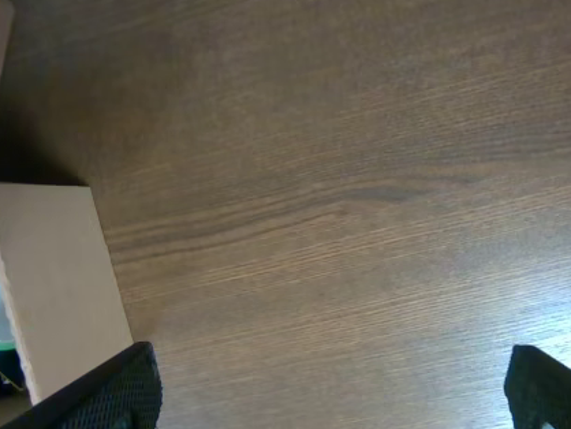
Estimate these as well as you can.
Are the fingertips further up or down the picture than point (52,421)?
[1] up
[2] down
[1]
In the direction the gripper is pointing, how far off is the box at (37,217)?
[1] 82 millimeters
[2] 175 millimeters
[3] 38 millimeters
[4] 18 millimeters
[2]
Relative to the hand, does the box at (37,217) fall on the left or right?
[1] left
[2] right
[1]
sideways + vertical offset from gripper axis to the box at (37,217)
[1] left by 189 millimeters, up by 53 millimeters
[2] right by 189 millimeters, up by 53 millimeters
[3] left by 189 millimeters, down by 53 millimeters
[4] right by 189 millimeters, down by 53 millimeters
[3]
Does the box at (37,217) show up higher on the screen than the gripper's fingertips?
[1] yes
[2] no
[1]
